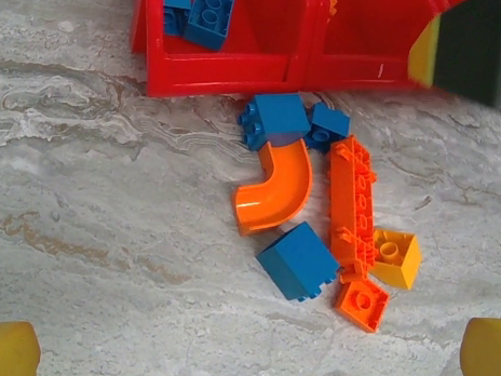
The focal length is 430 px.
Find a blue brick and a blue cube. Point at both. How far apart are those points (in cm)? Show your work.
Blue brick: pixel (297, 260), depth ~ 27.4 cm
Blue cube: pixel (206, 30), depth ~ 32.6 cm
Offset in the image plane ~ 18.0 cm
Depth offset = 32.6 - 27.4 = 5.2 cm
Total distance = sqrt(offset in the image plane**2 + depth offset**2) = sqrt(18.0**2 + 5.2**2) = 18.7 cm
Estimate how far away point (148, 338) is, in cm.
25.5
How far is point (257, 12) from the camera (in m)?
0.359
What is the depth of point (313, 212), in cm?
32.6
